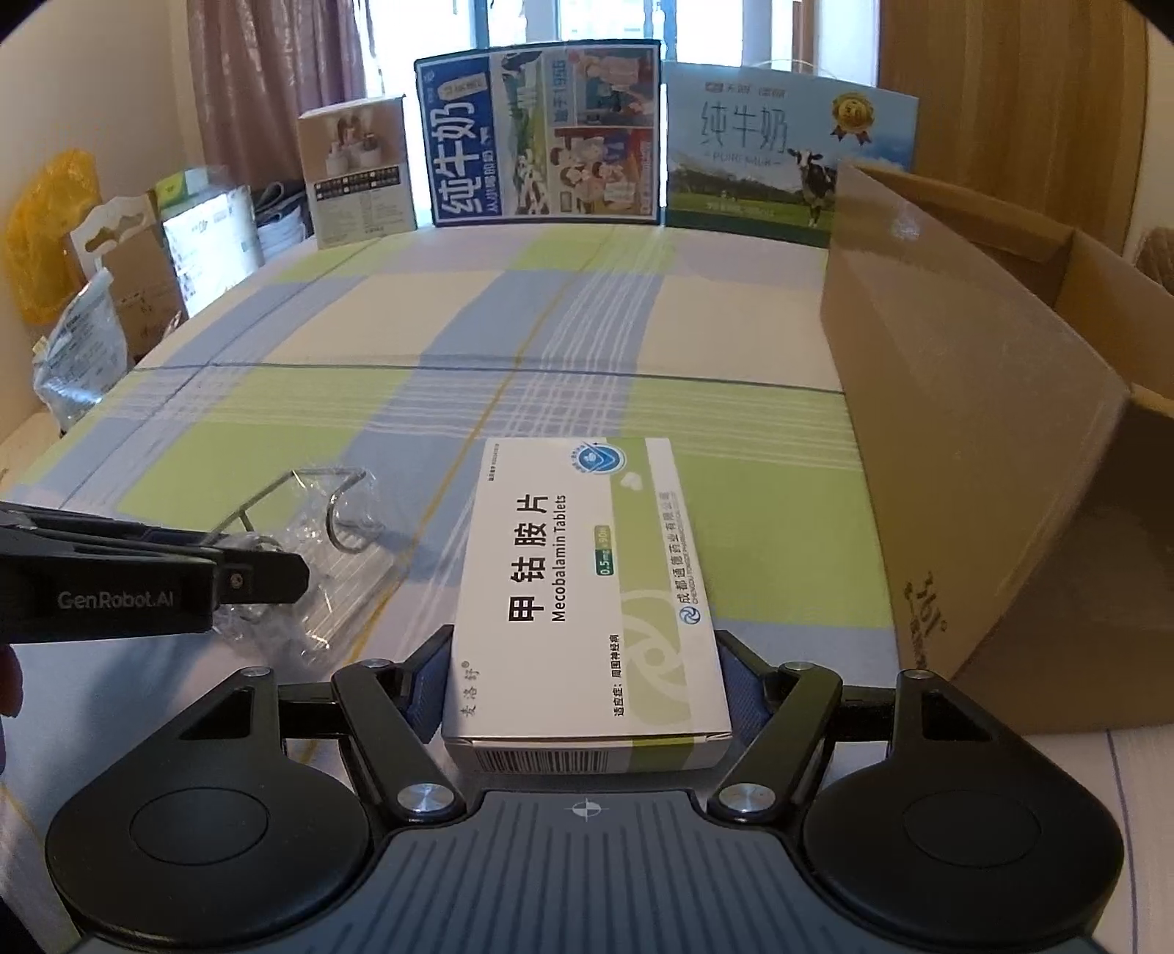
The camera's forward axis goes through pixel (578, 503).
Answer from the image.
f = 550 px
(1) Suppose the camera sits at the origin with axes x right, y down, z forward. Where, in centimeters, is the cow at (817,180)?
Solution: (24.7, -34.7, 47.1)
